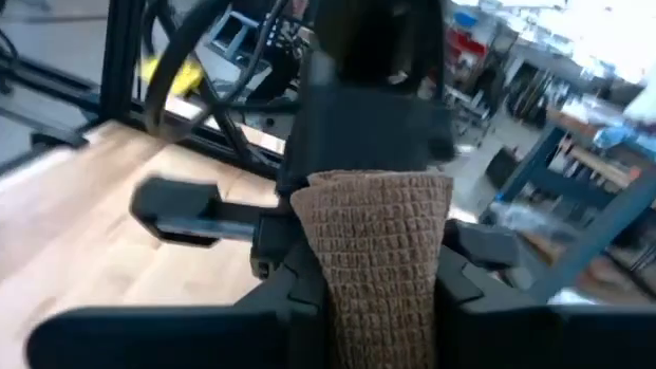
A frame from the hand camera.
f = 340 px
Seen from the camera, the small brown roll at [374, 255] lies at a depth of 2.8 inches.
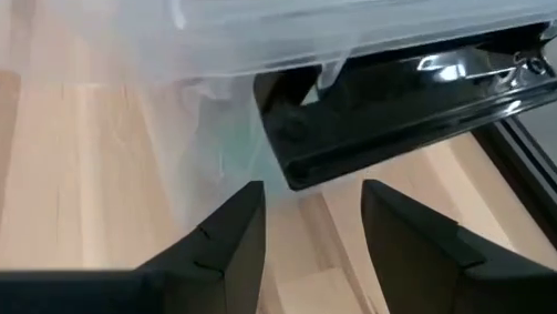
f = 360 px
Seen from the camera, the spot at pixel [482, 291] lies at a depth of 2.2 inches.
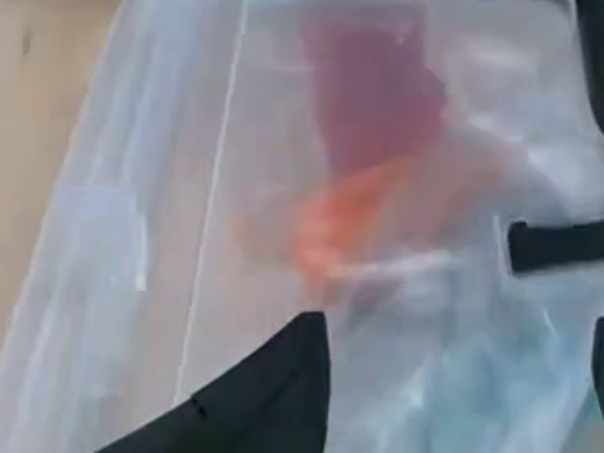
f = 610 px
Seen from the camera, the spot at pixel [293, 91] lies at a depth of 14.3 inches.
